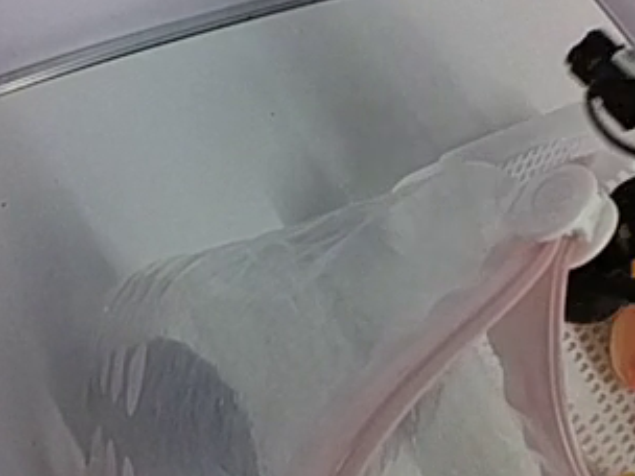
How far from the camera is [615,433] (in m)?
0.498

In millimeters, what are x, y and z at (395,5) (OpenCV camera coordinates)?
(74, -217, 638)

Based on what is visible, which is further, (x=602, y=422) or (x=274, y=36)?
(x=274, y=36)

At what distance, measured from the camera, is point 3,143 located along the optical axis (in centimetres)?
48.0

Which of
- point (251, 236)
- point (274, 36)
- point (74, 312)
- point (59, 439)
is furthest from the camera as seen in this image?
point (274, 36)

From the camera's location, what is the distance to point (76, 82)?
1.693ft

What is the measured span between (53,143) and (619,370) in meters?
0.450

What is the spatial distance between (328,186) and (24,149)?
0.228 meters

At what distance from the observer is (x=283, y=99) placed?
0.557 m

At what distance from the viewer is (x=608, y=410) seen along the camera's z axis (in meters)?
0.506

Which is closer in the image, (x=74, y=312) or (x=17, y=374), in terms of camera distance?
(x=17, y=374)

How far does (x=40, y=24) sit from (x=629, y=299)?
0.449 m

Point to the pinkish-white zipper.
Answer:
[454, 347]

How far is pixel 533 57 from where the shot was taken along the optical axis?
2.152 ft

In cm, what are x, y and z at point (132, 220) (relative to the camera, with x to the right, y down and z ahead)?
(-12.8, -1.2, 48.1)

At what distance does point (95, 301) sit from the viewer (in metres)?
0.450

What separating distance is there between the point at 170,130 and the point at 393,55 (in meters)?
0.213

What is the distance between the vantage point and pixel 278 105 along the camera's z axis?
1.816ft
